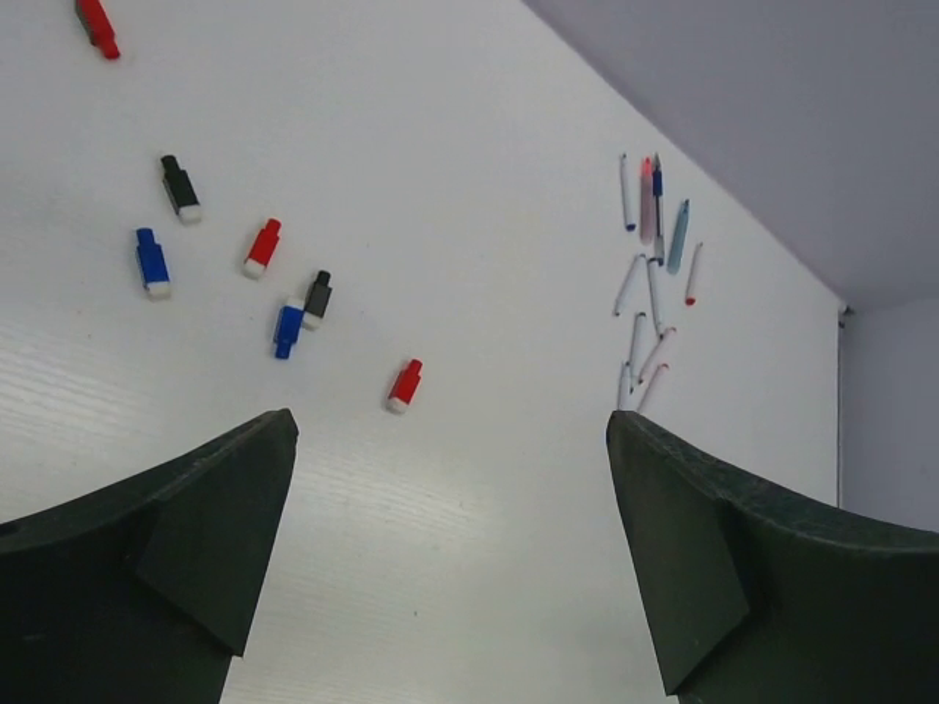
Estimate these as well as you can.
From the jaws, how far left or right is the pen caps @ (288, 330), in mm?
left by 112 mm

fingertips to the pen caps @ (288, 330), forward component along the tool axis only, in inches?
6.5 in

